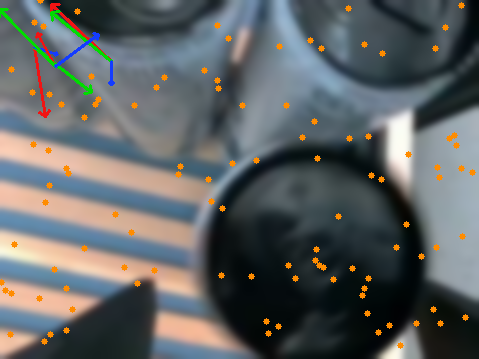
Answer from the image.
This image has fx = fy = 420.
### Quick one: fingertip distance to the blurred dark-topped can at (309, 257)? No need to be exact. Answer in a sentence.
Right now, the blurred dark-topped can at (309, 257) is 19 mm from the gripper tips.

